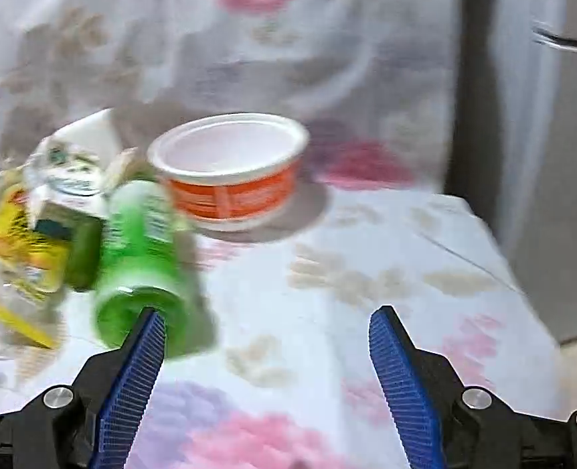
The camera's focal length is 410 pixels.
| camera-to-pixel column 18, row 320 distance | 25 cm. |
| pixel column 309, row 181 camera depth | 45 cm. |
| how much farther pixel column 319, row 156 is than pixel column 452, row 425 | 38 cm. |
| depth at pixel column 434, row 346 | 25 cm. |
